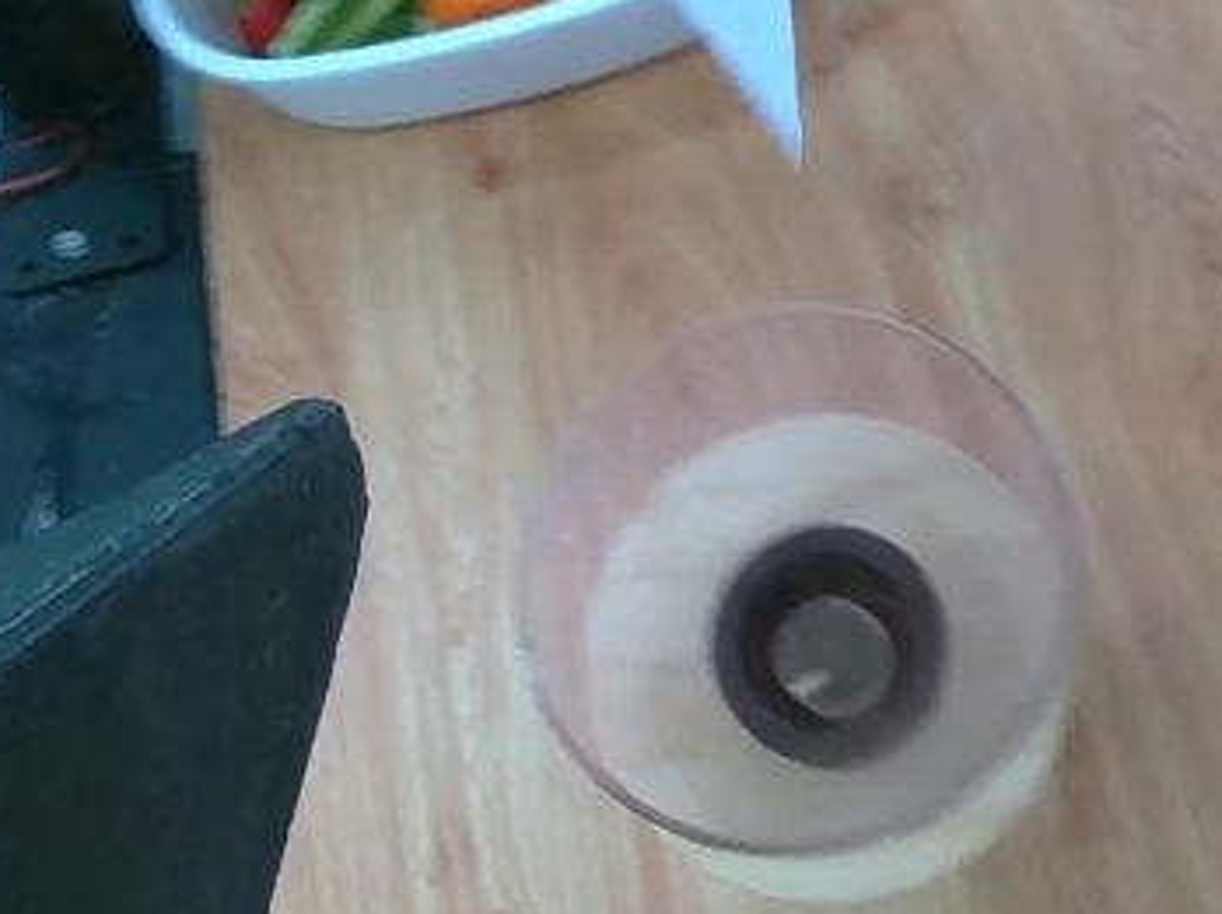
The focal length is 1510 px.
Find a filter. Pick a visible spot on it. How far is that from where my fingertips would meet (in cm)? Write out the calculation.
Where the fingertips would meet: pixel (747, 450), depth ≈ 14.9 cm
Filter: pixel (796, 600), depth ≈ 38.5 cm
Ahead = object depth − fingertip depth = 38.5 − 14.9 = 23.6 cm
Right of the fingertips ≈ 0.3 cm
Down from the fingertips ≈ 6.7 cm
Distance = √(ahead² + right² + down²) = √(23.6² + 0.3² + 6.7²) = 24.5 cm
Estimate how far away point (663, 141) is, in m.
0.606
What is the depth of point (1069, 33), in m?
0.614
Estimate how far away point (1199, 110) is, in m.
0.594
